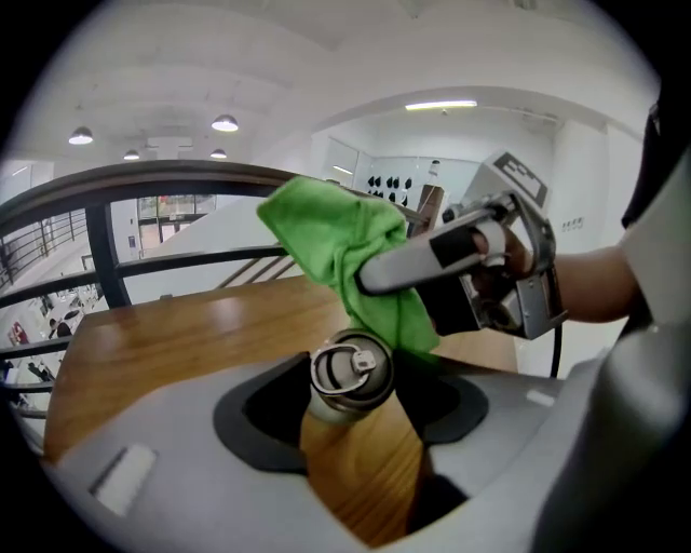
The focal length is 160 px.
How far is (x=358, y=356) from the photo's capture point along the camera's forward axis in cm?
8.2

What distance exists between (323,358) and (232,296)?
32.7cm

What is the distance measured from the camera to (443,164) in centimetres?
242.7

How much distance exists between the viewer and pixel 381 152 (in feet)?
10.301

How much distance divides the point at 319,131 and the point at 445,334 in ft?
10.894

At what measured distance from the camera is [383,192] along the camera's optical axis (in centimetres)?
343.6

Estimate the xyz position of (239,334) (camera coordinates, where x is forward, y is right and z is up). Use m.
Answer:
(0.229, -0.179, -0.099)

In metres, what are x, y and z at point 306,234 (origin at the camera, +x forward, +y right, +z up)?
(0.098, -0.026, 0.025)

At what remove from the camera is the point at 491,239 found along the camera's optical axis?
0.278 ft

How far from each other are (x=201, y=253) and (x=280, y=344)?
32.9 cm

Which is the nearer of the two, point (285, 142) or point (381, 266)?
point (381, 266)

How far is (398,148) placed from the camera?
2.863 metres

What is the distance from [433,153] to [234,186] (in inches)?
139.31

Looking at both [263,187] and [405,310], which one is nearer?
[405,310]

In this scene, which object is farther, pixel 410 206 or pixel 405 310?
pixel 410 206

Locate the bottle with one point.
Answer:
(325, 412)

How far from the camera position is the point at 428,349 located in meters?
0.097

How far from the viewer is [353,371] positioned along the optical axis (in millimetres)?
80

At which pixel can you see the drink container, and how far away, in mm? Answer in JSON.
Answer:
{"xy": [351, 379], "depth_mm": 78}
